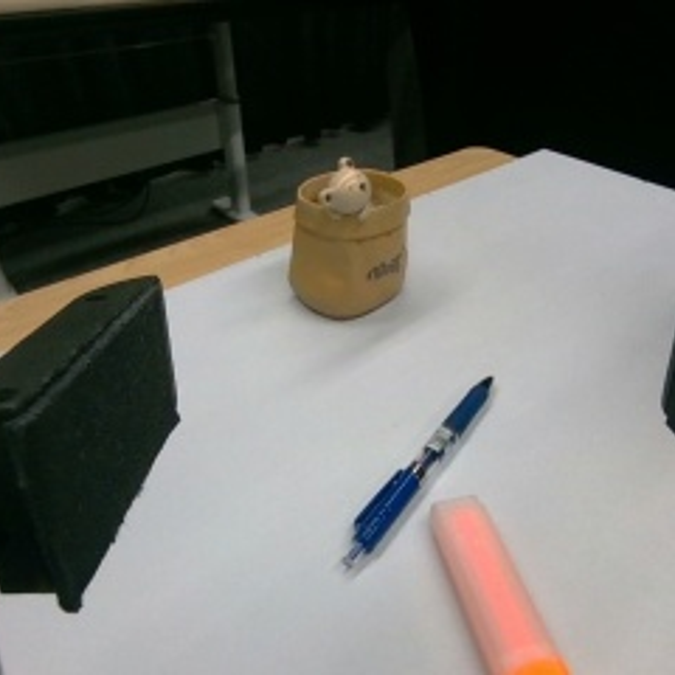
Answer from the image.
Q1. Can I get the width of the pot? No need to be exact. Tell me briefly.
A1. Close to 8 centimetres.

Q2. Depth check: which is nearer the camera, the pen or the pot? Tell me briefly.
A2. The pen, I think.

